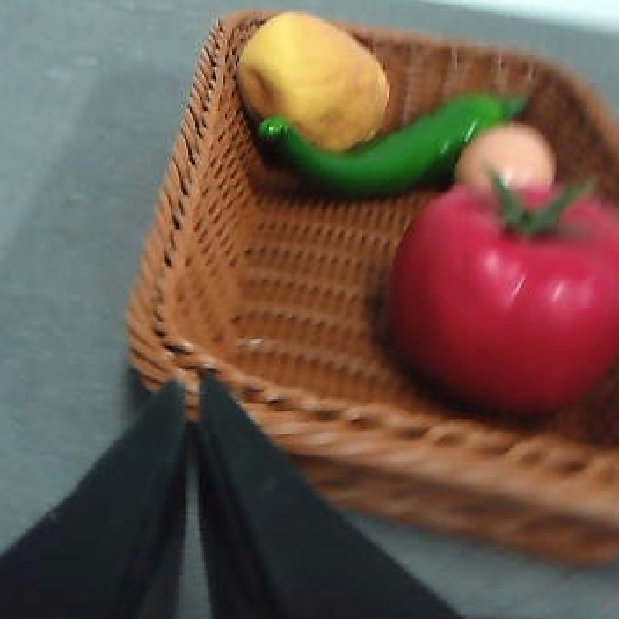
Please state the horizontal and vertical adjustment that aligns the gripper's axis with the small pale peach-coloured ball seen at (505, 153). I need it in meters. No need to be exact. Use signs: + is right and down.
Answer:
+0.14, +0.03
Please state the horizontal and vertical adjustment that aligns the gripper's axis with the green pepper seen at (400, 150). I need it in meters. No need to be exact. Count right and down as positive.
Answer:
+0.10, +0.04
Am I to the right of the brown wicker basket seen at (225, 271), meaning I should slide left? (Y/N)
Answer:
N
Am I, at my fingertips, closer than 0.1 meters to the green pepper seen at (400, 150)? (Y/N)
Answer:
N
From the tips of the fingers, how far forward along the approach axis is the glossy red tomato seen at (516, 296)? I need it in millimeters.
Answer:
114
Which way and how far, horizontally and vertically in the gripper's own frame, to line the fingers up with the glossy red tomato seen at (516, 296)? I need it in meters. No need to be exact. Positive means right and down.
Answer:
+0.10, +0.04
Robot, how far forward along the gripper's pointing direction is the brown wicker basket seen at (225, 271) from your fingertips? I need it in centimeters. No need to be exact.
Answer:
17
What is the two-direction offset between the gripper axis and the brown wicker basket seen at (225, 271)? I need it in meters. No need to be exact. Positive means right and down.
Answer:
+0.01, +0.06
